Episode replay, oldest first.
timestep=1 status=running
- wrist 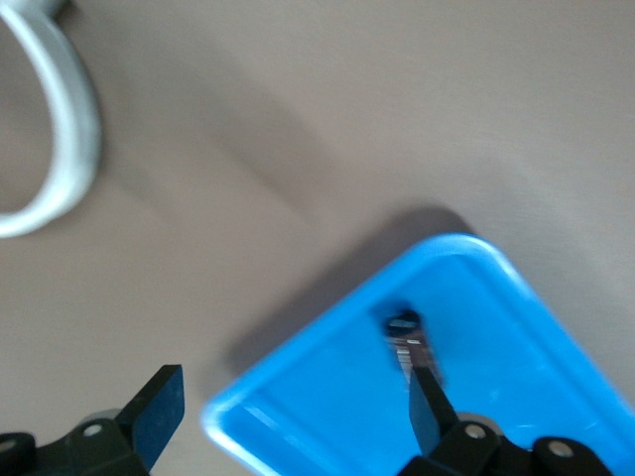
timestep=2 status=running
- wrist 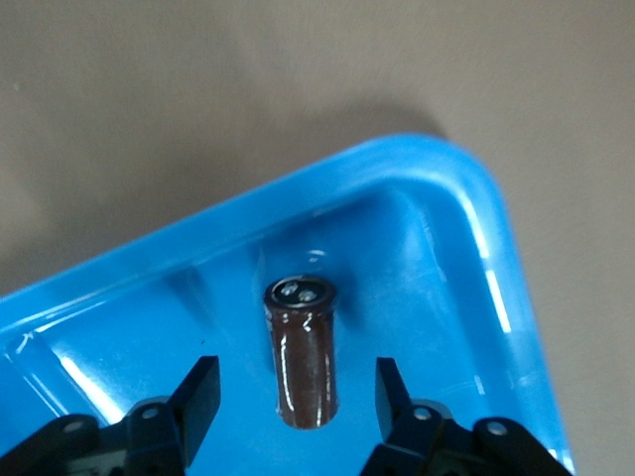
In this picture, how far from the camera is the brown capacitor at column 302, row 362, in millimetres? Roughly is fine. 154 mm
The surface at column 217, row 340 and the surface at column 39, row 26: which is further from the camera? the surface at column 217, row 340
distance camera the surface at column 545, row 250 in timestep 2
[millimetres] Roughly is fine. 163 mm
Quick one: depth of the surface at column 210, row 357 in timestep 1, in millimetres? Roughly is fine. 316 mm
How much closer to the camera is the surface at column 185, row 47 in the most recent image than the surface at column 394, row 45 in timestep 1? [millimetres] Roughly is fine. 77 mm
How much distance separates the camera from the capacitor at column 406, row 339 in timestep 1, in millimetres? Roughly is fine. 262 mm
